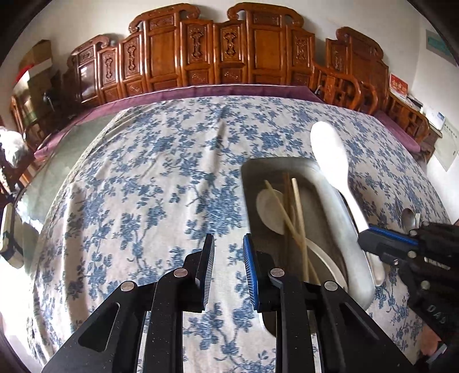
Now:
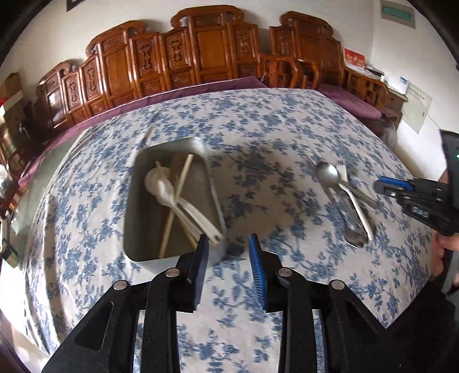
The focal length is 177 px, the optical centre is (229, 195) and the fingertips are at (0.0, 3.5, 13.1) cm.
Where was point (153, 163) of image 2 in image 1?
[258, 180]
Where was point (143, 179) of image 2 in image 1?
[250, 203]
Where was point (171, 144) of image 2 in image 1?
[281, 161]
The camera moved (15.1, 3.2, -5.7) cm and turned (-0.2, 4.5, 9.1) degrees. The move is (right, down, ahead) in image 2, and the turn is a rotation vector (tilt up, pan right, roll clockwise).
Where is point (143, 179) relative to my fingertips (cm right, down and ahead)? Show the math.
Same point in image 1: (250, 203)
Lens distortion: too large to triangulate
Estimated depth ≈ 26.9 cm
Right of the camera ≈ -14.3 cm
Down from the camera ≈ -2.6 cm
From the fingertips = (right, down, depth) - fingertips = (-14.3, -2.6, 26.9) - (0.0, 3.5, 13.1) = (-14.3, -6.1, 13.8) cm
Between the fingers? no
